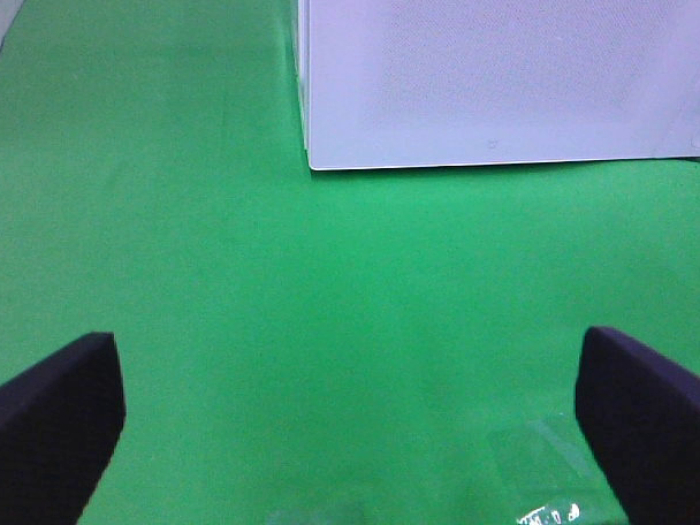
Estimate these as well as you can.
Prompt: How far do the arm's fingertips sit from the microwave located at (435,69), in inches? A rough figure will do. Say it as you would aloud.
Response: fifteen inches

